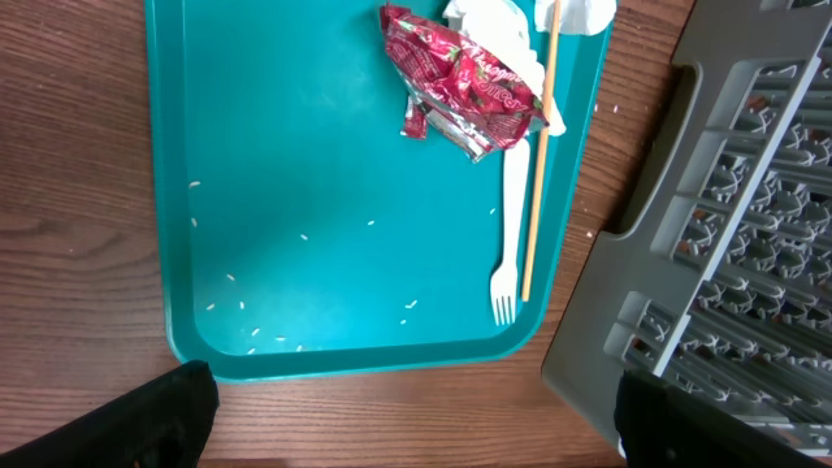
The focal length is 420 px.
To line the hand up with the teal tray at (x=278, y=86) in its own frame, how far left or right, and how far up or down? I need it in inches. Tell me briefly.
You'd move 3.5 inches to the left and 1.5 inches up.
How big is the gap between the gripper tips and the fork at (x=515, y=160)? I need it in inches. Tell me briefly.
10.3 inches.
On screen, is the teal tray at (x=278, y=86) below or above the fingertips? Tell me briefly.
In the picture, the teal tray at (x=278, y=86) is above the fingertips.
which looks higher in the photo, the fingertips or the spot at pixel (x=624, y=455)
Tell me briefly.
In the photo, the fingertips appear higher than the spot at pixel (x=624, y=455).
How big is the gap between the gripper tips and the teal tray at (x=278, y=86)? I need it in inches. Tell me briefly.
9.1 inches.
